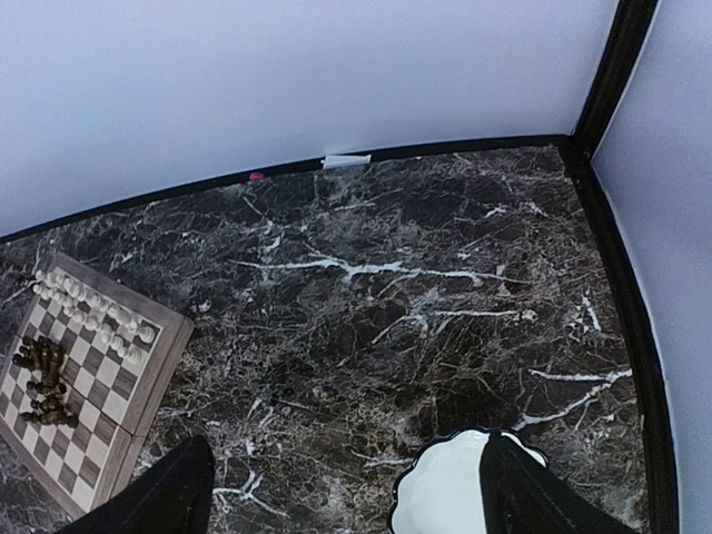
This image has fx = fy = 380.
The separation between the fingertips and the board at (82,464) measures 41.3 cm.
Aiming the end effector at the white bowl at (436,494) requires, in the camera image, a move down.
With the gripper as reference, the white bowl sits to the right.
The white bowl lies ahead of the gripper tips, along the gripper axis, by 9.8 cm.
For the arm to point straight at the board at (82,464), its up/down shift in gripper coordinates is 25.3 cm down.
